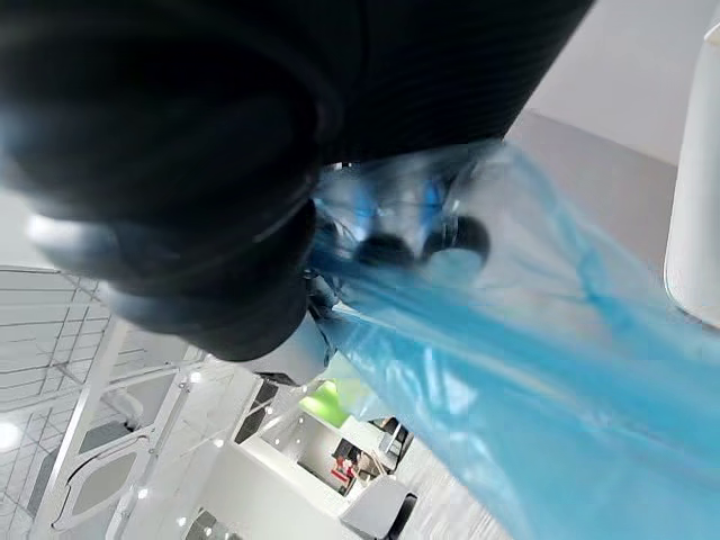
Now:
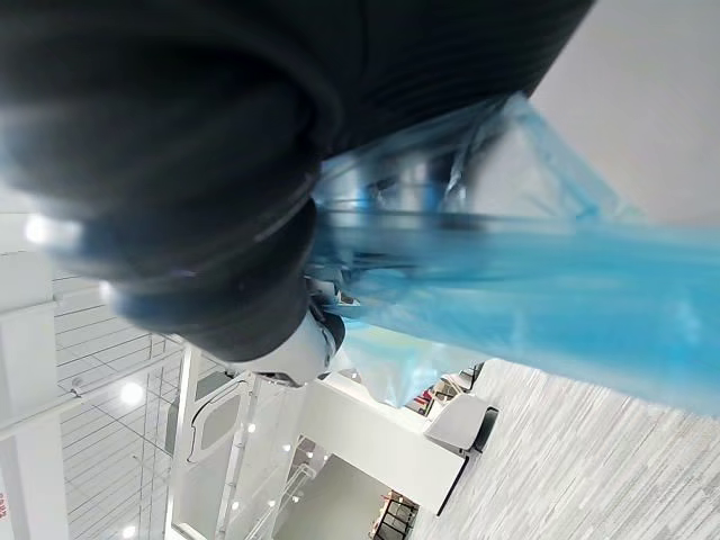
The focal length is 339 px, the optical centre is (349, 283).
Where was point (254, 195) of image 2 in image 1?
on the gripper
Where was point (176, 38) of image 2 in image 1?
on the gripper
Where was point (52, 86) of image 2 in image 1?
on the gripper
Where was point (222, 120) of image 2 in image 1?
on the gripper
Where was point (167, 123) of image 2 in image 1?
on the gripper
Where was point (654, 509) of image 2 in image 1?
out of view
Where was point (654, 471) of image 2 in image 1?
out of view
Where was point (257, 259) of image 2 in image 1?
on the gripper
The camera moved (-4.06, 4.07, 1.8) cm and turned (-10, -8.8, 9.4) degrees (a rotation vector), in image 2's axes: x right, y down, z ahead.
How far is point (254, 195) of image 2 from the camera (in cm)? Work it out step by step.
Match in image 1: it moves with the camera, so can't triangulate
Estimated depth ≈ 4.9 cm
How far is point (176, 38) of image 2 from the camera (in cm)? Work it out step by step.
Match in image 1: it moves with the camera, so can't triangulate
Estimated depth ≈ 3.8 cm
